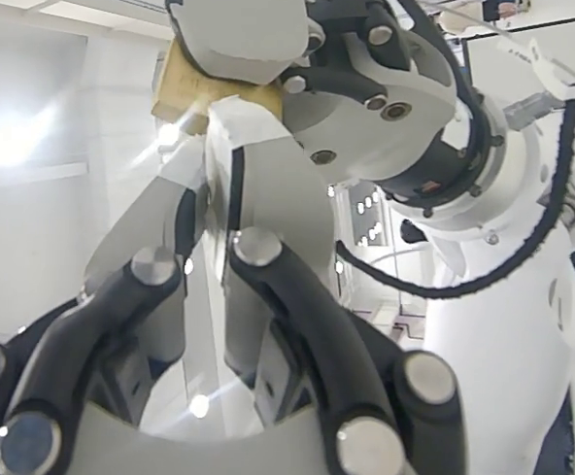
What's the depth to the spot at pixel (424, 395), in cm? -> Approximately 7.8 cm.
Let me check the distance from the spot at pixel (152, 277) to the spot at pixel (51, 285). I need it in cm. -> 397.4 cm or so.
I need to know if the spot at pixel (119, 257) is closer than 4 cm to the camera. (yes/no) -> no
